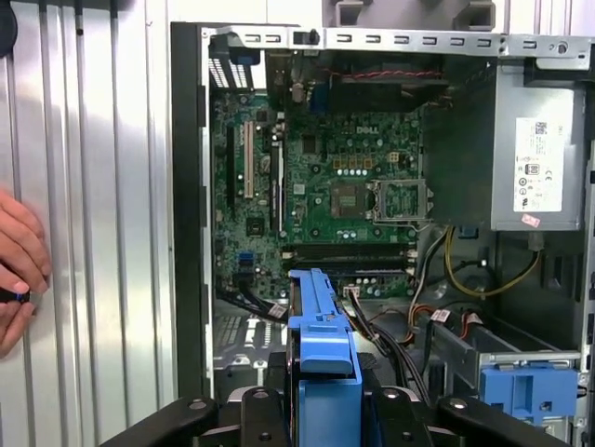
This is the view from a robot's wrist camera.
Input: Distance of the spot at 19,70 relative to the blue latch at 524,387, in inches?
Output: The Euclidean distance from the blue latch at 524,387 to the spot at 19,70 measures 24.5 in.
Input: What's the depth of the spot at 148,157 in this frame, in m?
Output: The spot at 148,157 lies at roughly 0.444 m from the camera.
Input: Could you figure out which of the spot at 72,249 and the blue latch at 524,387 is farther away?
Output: Measured from the camera, the farther of the spot at 72,249 and the blue latch at 524,387 is the spot at 72,249.
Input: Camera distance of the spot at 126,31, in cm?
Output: The spot at 126,31 has a depth from the camera of 43.3 cm.
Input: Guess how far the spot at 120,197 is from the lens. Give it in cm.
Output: The spot at 120,197 has a depth from the camera of 44.6 cm.
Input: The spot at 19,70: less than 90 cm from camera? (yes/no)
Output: Yes
